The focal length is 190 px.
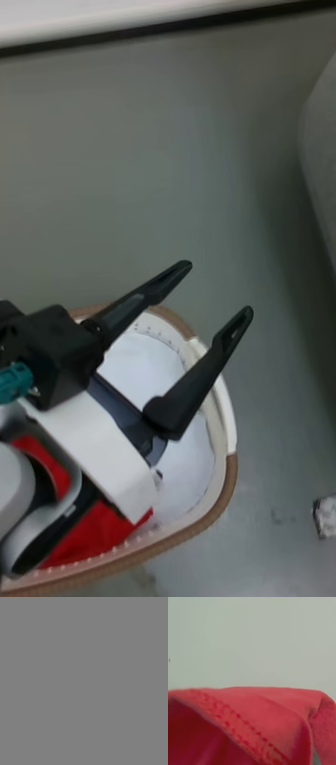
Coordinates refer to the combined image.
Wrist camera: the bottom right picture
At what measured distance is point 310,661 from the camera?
1.661 ft

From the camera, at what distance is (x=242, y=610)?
0.47m

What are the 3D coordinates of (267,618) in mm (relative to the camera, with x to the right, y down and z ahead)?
(38, -143, 475)

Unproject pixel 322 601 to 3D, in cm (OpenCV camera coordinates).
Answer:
(17.1, -19.4, 47.8)

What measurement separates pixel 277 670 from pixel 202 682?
18.4 cm

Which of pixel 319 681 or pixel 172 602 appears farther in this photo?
pixel 319 681

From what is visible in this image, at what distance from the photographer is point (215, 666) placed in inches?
19.05

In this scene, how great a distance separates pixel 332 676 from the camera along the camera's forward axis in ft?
1.69

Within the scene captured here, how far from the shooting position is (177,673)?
0.48 m

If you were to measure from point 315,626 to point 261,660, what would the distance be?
0.16 m

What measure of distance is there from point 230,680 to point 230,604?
0.17m

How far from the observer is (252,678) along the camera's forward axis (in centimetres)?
50.1

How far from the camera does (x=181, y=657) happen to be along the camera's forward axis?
0.47 m

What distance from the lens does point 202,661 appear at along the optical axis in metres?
0.48

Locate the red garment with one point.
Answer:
[175,760]

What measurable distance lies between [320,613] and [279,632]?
11.3 cm
